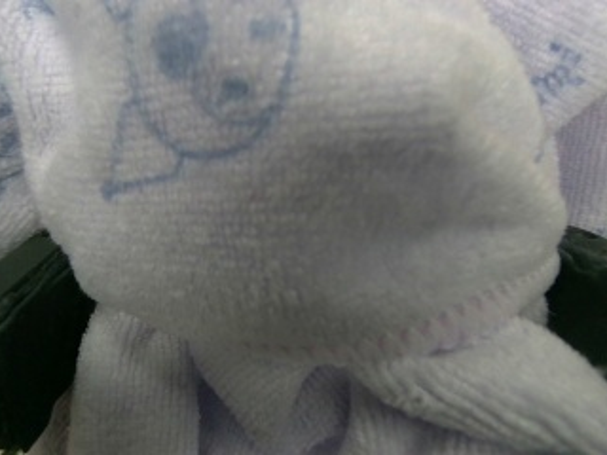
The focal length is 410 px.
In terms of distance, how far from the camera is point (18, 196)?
0.077 metres

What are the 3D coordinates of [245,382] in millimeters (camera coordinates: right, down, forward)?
(-10, 25, 66)

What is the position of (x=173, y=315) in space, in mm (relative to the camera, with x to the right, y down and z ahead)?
(-20, 14, 62)

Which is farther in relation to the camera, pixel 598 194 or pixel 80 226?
pixel 598 194

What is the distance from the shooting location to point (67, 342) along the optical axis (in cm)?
7.0

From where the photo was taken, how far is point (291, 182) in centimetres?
5.3

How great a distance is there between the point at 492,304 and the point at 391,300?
0.052 ft

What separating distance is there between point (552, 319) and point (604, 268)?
0.54 inches

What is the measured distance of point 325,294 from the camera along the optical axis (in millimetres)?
58

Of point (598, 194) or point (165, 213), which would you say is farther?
point (598, 194)

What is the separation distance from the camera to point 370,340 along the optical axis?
0.061m

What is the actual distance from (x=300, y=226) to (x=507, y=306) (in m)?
0.034

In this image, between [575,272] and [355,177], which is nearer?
[355,177]

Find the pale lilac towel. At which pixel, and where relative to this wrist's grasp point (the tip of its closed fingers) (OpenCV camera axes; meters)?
[289,228], offset (0.000, -0.007, -0.058)

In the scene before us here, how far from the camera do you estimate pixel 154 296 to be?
6.1 centimetres

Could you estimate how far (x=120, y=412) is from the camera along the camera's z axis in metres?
0.063

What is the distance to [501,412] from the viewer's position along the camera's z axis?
5.7cm
